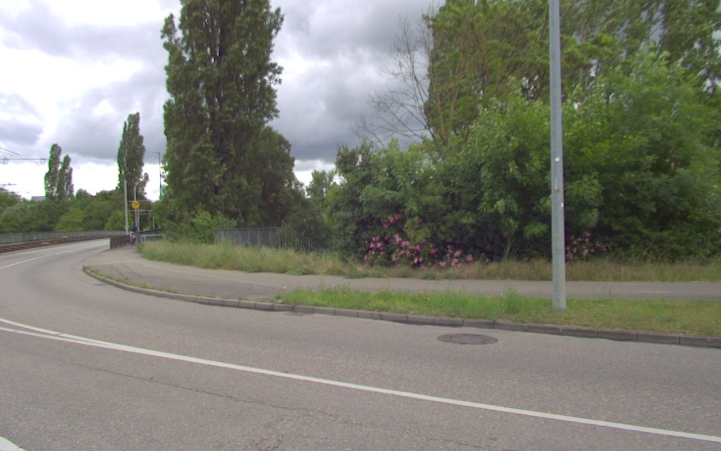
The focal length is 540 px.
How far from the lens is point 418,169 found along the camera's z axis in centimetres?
1727

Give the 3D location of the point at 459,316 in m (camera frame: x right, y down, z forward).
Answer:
(1.65, 1.50, 9.19)

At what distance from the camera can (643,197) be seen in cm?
1550

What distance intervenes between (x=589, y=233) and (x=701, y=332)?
808 cm

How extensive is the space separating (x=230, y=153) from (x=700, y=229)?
2413cm

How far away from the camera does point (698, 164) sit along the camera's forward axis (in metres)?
14.7

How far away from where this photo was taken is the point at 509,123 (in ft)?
48.8

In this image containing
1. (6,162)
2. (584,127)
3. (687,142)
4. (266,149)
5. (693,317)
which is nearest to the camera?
(693,317)

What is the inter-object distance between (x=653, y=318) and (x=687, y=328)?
56 centimetres

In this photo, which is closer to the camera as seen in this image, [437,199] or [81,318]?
[81,318]

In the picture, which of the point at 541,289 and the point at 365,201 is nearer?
the point at 541,289

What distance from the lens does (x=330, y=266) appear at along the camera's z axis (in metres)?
16.9

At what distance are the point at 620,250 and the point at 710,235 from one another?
278 centimetres

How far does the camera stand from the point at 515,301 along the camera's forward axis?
9532 mm

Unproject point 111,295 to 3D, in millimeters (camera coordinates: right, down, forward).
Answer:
(-6529, 1775, 13661)

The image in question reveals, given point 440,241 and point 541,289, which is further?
point 440,241

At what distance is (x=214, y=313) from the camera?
1029cm

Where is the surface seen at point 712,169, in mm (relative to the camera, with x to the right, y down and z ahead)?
(9316, -1429, 15117)

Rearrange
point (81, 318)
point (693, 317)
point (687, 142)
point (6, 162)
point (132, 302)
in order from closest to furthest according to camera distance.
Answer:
point (693, 317) → point (81, 318) → point (132, 302) → point (687, 142) → point (6, 162)

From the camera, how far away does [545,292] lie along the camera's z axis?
10.6m

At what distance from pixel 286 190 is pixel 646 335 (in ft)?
105

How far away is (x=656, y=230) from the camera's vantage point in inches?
606

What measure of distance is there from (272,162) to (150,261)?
14.1m
